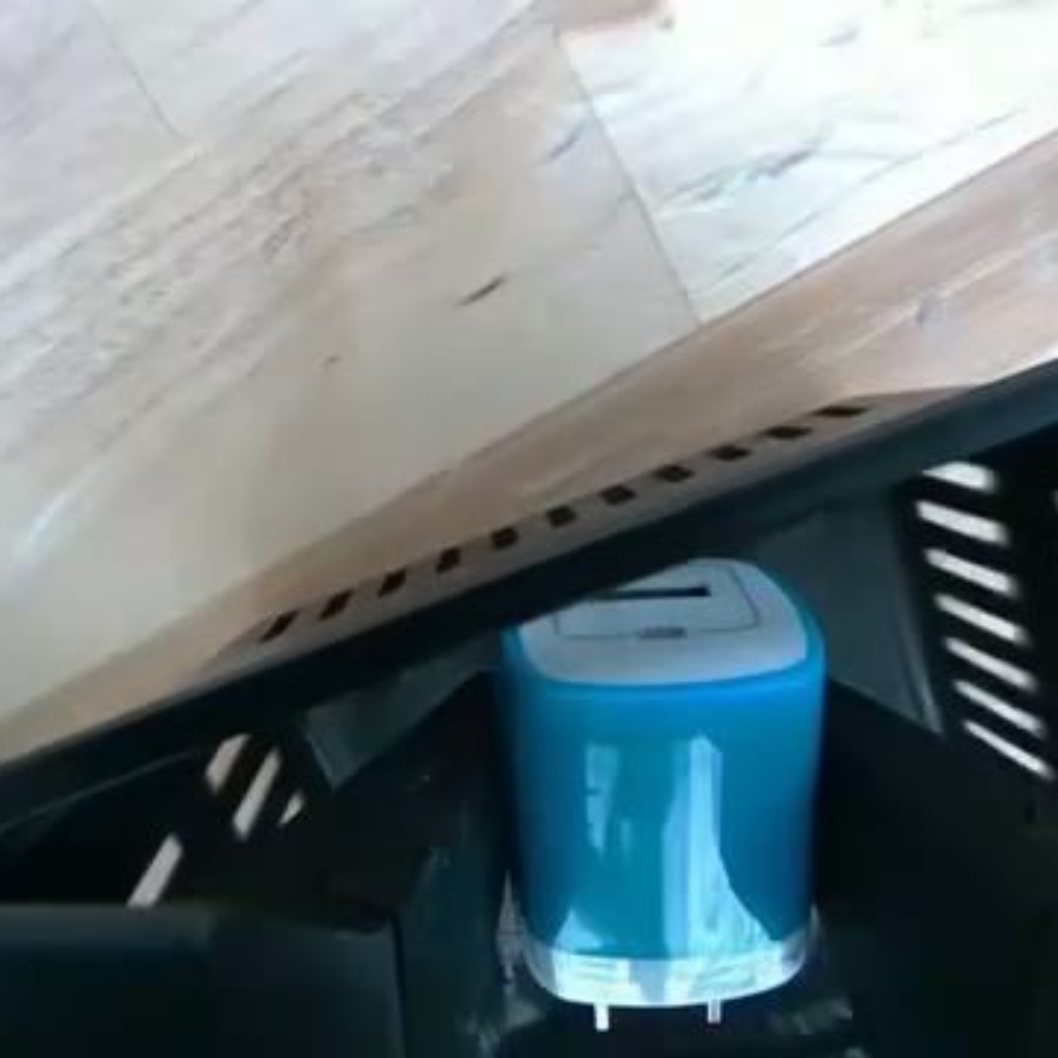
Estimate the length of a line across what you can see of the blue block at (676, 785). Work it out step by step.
Real size ~ 2.7 cm
Opposite edges: (511, 798), (819, 774)
Size in the image = sqrt((819 - 511)**2 + (798 - 774)**2) = 309 px
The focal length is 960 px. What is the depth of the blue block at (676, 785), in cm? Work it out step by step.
Distance from the camera = focal length * real size / size in the image = 960 * 2.7 / 309 = 8.4 cm
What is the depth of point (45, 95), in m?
0.100
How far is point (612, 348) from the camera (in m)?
0.117
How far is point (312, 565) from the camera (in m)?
0.121
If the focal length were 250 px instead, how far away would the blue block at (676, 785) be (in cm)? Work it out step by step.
Distance from the camera = focal length * real size / size in the image = 250 * 2.7 / 309 = 2.2 cm
